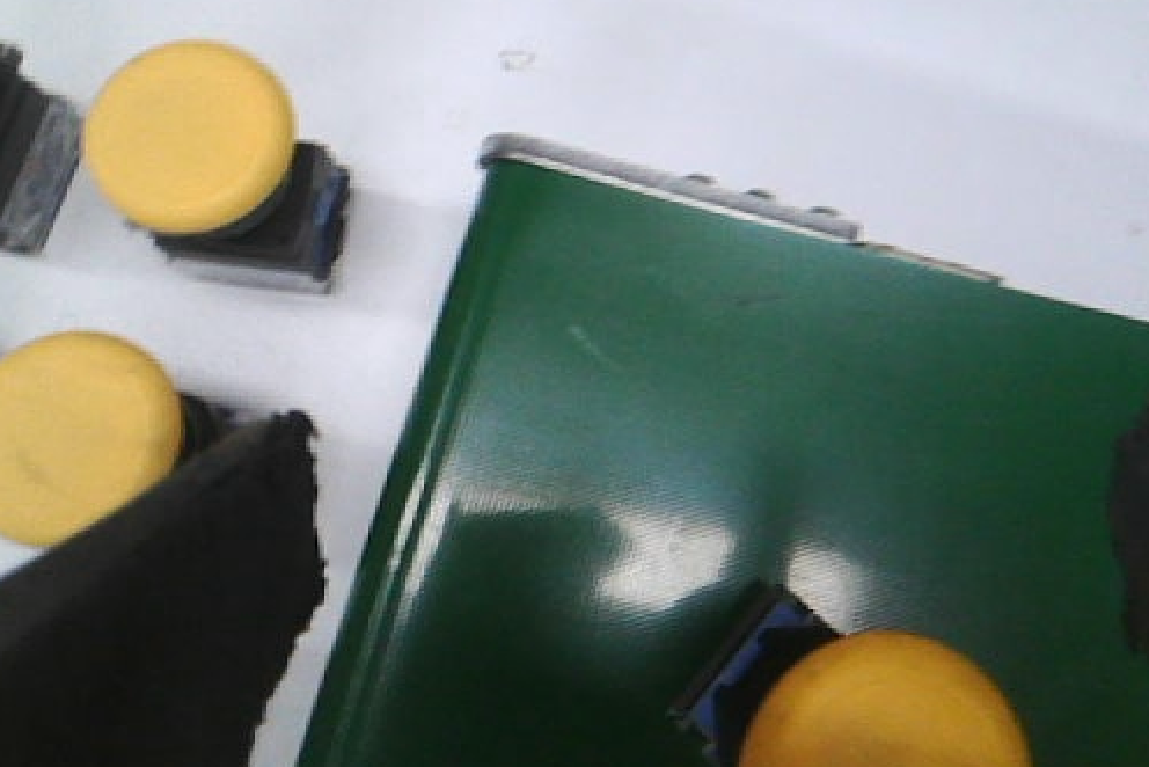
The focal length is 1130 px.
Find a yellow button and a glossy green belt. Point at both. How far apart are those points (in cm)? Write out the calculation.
Yellow button: pixel (188, 140), depth ≈ 21.7 cm
Glossy green belt: pixel (686, 402), depth ≈ 22.3 cm
Offset in the image plane ≈ 10.7 cm
Depth offset = 22.3 − 21.7 = 0.6 cm
Straight-line distance = √(offset in the image plane² + depth offset²) = √(10.7² + 0.6²) = 10.7 cm
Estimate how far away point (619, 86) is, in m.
0.31
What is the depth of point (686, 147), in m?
0.31
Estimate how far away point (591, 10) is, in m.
0.31
